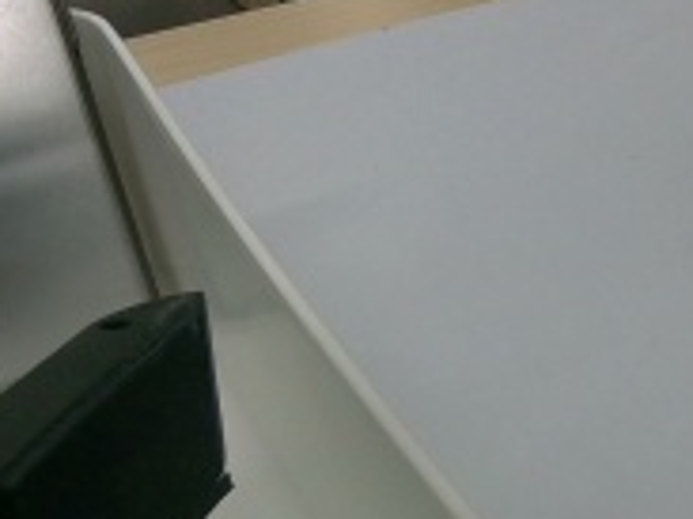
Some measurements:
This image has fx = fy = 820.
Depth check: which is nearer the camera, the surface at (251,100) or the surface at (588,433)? the surface at (588,433)
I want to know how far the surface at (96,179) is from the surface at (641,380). 18.5 cm
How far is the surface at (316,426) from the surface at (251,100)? 25.2 cm
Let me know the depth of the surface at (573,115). 39.1 cm
